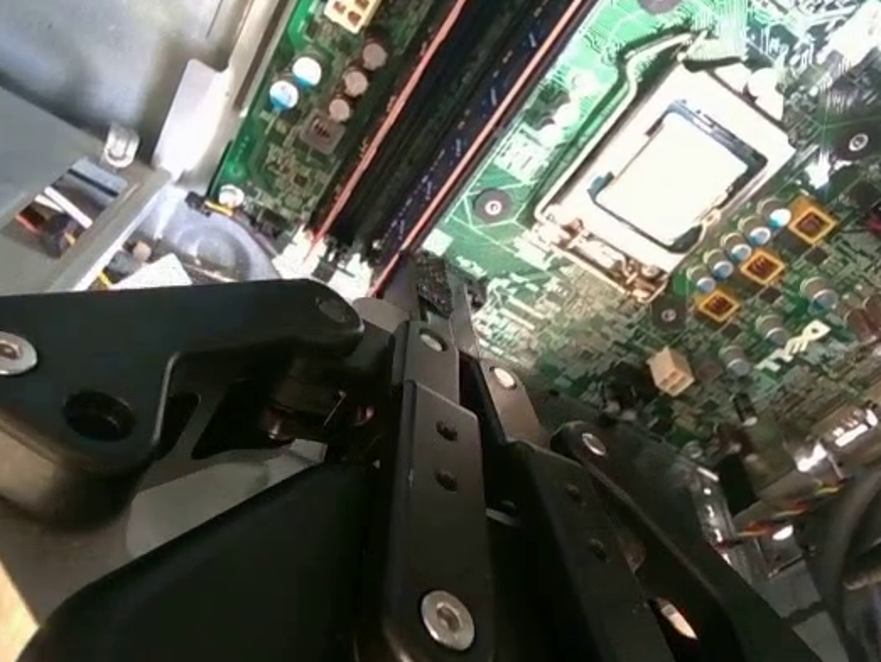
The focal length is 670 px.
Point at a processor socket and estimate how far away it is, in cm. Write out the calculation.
Position in the image: (694, 147)
Edge pixels: (577, 261), (744, 94)
Apparent size = √((744 − 577)² + (261 − 94)²) = 236 px
Actual size ≈ 6.8 cm
Distance from the camera = focal length × actual size / apparent size = 670 × 6.8 / 236 = 19.3 cm
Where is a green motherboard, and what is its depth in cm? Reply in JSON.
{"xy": [777, 314], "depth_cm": 22.9}
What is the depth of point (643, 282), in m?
0.222
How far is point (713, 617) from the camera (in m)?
0.088
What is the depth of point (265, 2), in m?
0.192
